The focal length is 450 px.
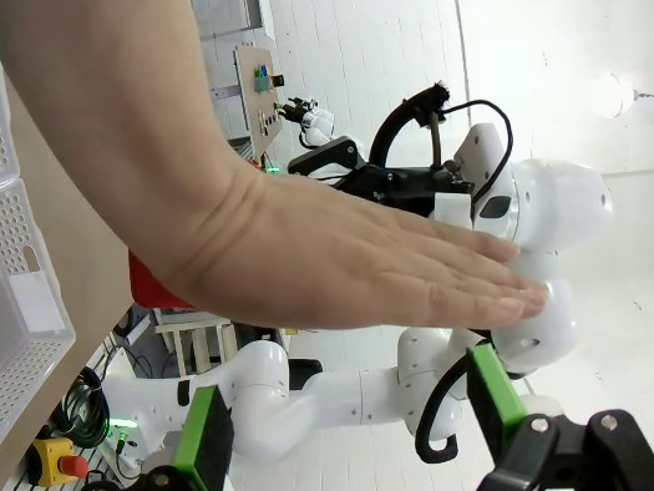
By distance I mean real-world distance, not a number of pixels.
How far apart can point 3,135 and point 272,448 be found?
65.1 centimetres

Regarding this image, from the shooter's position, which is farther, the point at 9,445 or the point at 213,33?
the point at 213,33

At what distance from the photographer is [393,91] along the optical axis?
160.86 inches

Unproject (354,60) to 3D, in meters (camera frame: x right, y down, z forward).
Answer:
(0.253, -1.726, 3.985)

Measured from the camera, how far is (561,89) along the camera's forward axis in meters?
3.93

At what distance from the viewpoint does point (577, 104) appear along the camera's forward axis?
13.018 ft

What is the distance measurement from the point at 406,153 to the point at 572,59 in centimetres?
199.9

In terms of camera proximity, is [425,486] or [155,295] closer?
[155,295]

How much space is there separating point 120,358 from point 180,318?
73.32 inches

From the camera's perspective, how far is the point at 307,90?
4.12 m

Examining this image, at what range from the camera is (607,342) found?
3726 millimetres

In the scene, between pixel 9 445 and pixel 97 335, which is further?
pixel 97 335

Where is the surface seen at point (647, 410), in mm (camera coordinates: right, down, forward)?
(2588, 1340, 2839)

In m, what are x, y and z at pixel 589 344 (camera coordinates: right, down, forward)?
(2.510, 0.949, 3.755)

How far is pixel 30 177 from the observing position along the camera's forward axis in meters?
0.53

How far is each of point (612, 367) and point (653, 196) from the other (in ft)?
7.33

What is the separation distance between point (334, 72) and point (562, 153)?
2465 millimetres

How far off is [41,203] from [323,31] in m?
3.86

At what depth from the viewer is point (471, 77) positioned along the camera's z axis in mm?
3979

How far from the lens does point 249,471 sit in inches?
123.56

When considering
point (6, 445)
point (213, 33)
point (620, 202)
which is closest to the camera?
point (6, 445)

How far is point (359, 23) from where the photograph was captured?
151.09 inches

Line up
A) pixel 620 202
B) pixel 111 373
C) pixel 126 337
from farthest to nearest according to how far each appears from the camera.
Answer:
pixel 620 202 → pixel 126 337 → pixel 111 373
